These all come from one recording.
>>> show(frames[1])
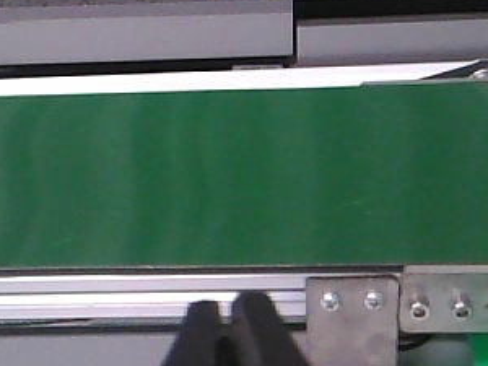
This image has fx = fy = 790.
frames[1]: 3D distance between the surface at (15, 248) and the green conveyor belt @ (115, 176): 6 centimeters
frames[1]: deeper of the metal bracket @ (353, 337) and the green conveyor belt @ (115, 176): The green conveyor belt
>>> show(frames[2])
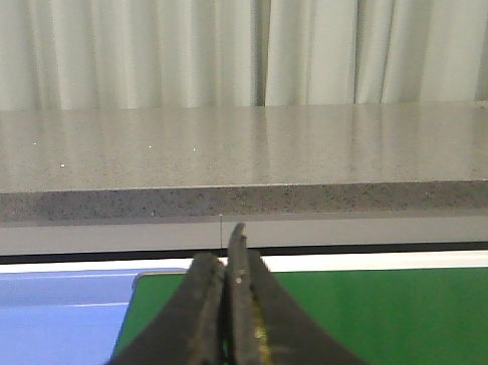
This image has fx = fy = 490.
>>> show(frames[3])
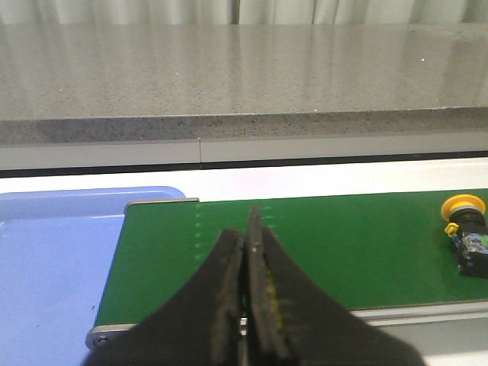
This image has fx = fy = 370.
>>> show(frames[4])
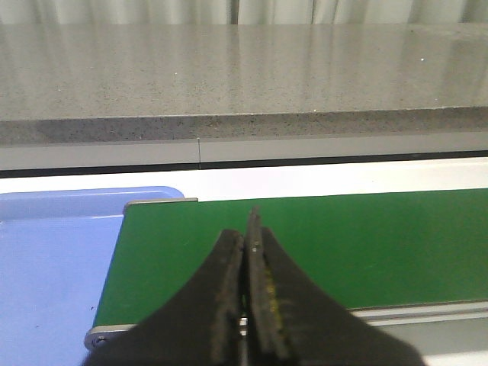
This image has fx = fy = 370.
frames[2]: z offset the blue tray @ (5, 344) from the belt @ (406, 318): 8 centimeters
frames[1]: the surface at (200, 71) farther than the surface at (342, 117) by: 24 centimeters
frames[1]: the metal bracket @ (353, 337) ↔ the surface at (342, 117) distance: 13 centimeters
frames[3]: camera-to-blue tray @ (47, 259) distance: 42 centimeters
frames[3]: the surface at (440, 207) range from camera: 41 centimeters
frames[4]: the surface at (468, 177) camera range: 60 centimeters
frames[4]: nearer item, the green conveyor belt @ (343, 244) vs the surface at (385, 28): The green conveyor belt @ (343, 244)
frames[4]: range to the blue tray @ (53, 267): 41 centimeters
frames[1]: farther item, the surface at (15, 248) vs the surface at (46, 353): The surface at (46, 353)
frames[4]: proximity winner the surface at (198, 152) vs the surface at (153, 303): The surface at (153, 303)
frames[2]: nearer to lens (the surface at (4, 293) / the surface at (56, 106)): The surface at (4, 293)
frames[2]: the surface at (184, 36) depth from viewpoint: 114 centimeters
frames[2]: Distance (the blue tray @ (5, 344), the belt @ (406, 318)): 35 centimeters
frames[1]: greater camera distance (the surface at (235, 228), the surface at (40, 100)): The surface at (40, 100)
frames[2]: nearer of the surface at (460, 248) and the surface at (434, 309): The surface at (434, 309)
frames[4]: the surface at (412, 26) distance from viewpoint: 112 centimeters
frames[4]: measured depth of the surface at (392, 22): 114 centimeters
